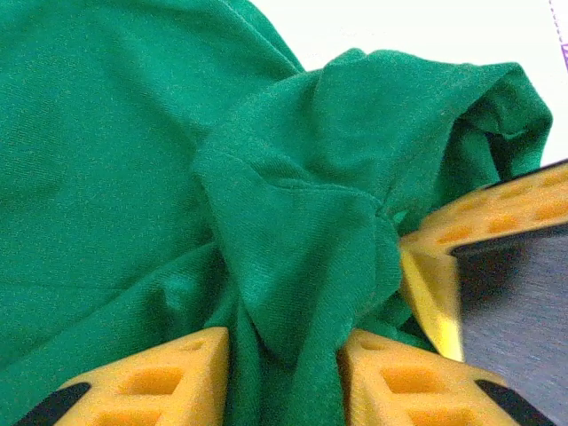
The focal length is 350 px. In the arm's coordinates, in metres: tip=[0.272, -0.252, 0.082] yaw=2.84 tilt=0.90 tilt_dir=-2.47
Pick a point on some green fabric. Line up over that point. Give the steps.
Green fabric: at (153, 231)
Spot straight below the gripper: (281, 346)
Gap right in the picture ≈ -0.025 m
Gap up in the picture ≈ 0.035 m
Picture right, in the arm's axes = (cos(yaw), sin(yaw)) = (cos(2.84), sin(2.84)) = (-0.955, 0.297)
Picture up, in the arm's axes = (-sin(yaw), cos(yaw)) = (-0.297, -0.955)
Move = gap right * picture right + gap up * picture up = -0.025 * (-0.955, 0.297) + 0.035 * (-0.297, -0.955) = (0.013, -0.041) m
New position = tip + move = (0.272, -0.252) + (0.013, -0.041) = (0.285, -0.293) m
Distance to move = sqrt(0.013^2 + (-0.041)^2) = 0.043 m
Lined up before the move (within 0.02 m)? 0.043 >= 0.02, so no
